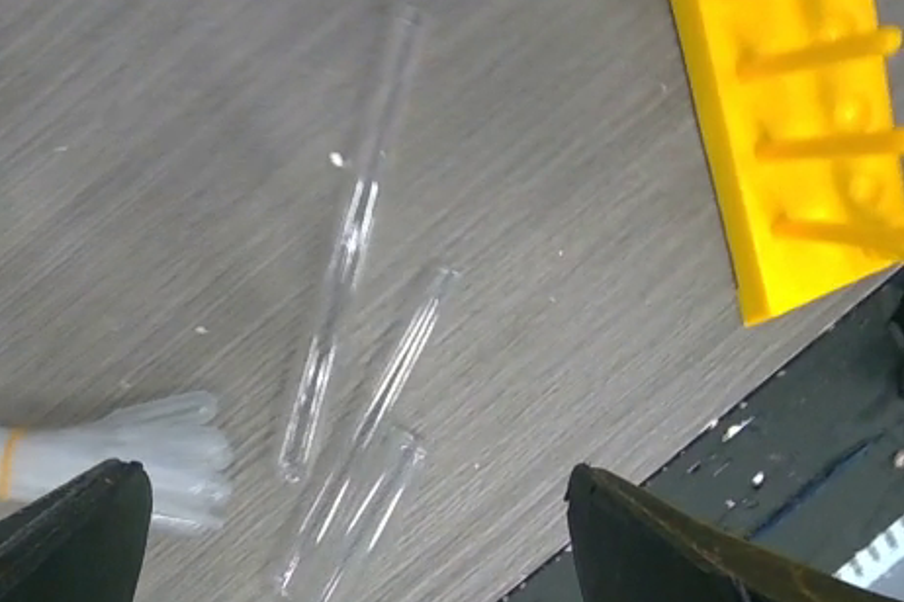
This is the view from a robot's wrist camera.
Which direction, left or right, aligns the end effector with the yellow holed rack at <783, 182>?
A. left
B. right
B. right
